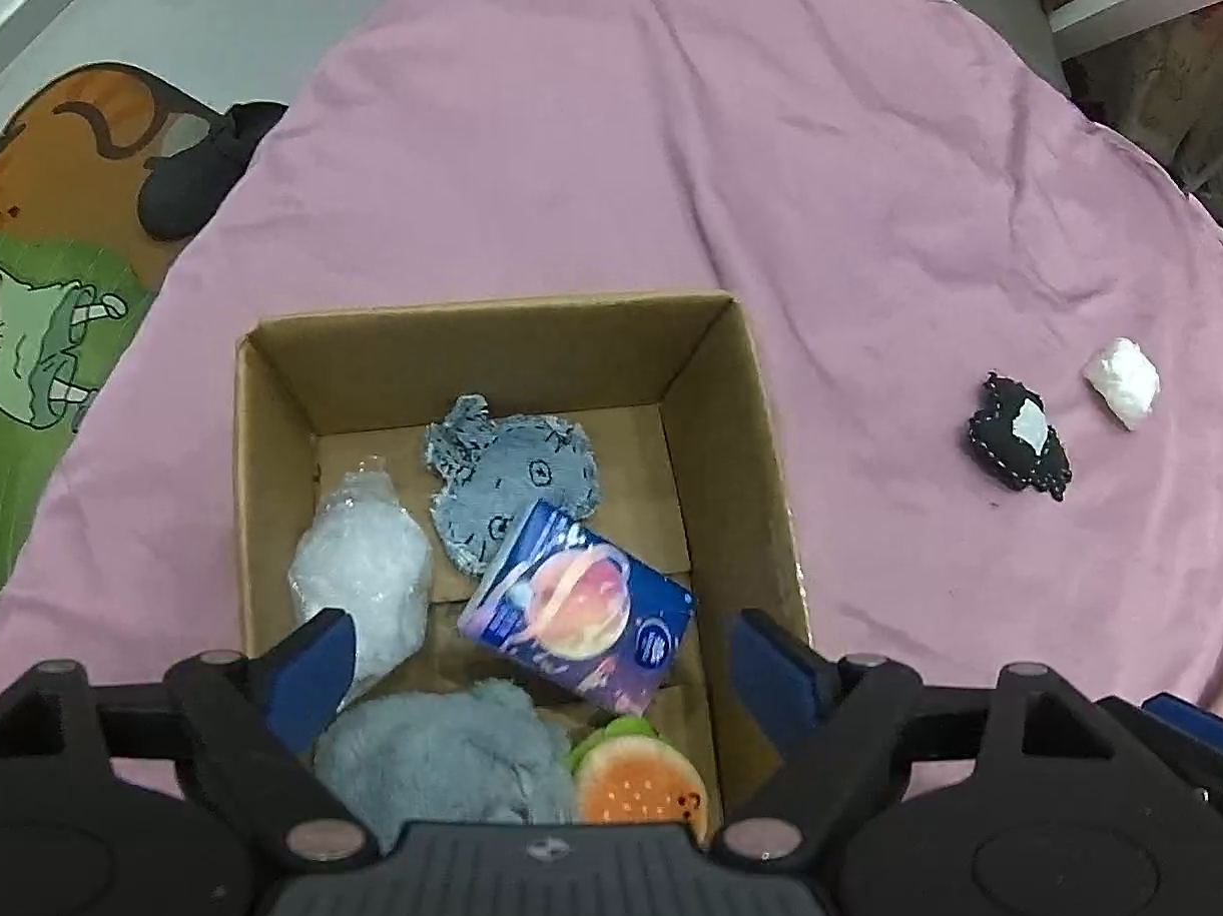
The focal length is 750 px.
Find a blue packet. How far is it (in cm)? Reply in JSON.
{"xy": [566, 605], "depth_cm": 24.4}
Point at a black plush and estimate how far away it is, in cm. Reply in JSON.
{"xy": [1001, 446], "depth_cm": 31.4}
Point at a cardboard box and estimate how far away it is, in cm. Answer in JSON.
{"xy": [661, 383], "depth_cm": 28.3}
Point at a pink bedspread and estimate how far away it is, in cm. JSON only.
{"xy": [616, 85], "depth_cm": 36.0}
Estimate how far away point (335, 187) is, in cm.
32.7
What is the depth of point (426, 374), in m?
0.25
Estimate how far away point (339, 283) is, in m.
0.31
